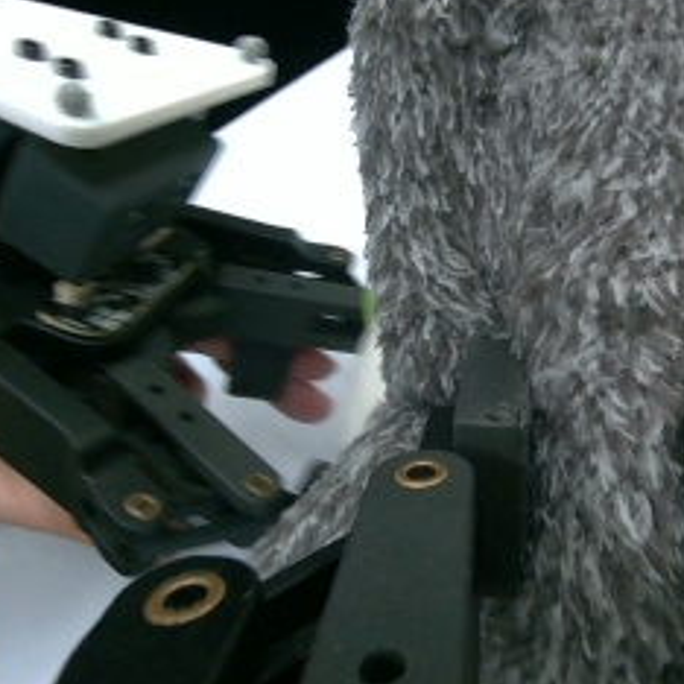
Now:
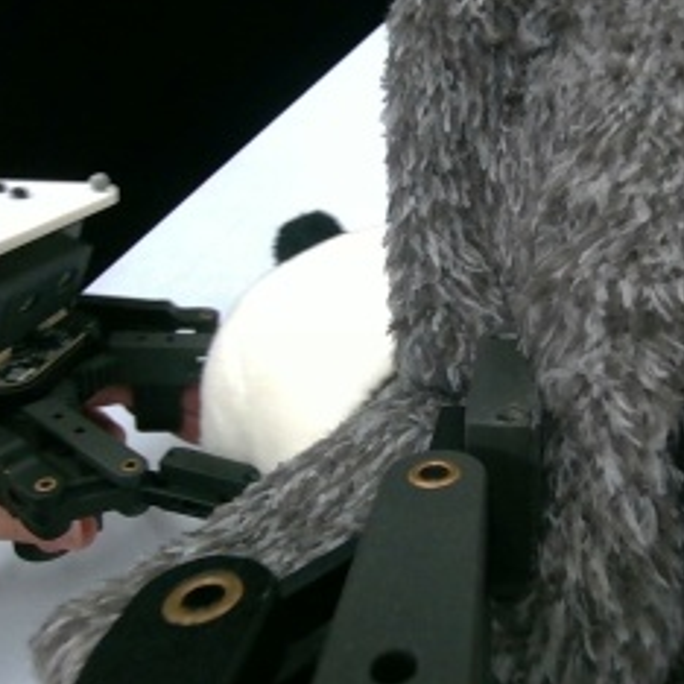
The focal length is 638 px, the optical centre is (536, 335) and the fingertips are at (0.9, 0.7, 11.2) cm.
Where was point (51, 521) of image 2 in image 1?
[139, 558]
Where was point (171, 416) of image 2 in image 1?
[272, 382]
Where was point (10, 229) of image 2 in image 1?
[132, 103]
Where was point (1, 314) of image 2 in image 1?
[99, 229]
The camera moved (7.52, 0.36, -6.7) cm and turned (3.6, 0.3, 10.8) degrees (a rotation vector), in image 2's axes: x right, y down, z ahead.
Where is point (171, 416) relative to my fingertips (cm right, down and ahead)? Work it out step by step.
Same point in image 1: (272, 382)
Lens distortion: small
With the camera's turn undone = (272, 382) rotated by (-3.6, -0.3, -10.8) degrees = (283, 472)
Shift in x = 283 - 171 = 112 px
Pixels from centre = 283 - 536 = -253 px
Depth = (focal length · move right - pixels from centre · move ahead) / shift = (638 · 7.52 - (-253) · (-6.7)) / 112 = (4797.76 - 1695.1) / 112 = 3102.66 / 112 = 27.7 cm
Right of the camera ≈ -16.0 cm
Down from the camera ≈ 3.6 cm
From the fingertips = (right, down, depth) - fingertips = (-16.0, 3.6, 27.7) - (0.9, 0.7, 11.2) = (-16.9, 2.9, 16.5) cm
Between the fingers? no
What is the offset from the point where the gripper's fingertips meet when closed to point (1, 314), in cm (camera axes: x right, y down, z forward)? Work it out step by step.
Same point in image 1: (99, 229)
Lens distortion: small
With the camera's turn undone = (99, 229) rotated by (-3.6, -0.3, -10.8) degrees = (88, 353)
Shift in x = 88 - 1 = 87 px
Pixels from centre = 88 - 536 = -448 px
Depth = (focal length · move right - pixels from centre · move ahead) / shift = (638 · 7.52 - (-448) · (-6.7)) / 87 = (4797.76 - 3001.6) / 87 = 1796.16 / 87 = 20.6 cm
Right of the camera ≈ -17.5 cm
Down from the camera ≈ -0.7 cm
From the fingertips = (right, down, depth) - fingertips = (-17.5, -0.7, 20.6) - (0.9, 0.7, 11.2) = (-18.4, -1.4, 9.4) cm
Between the fingers? no
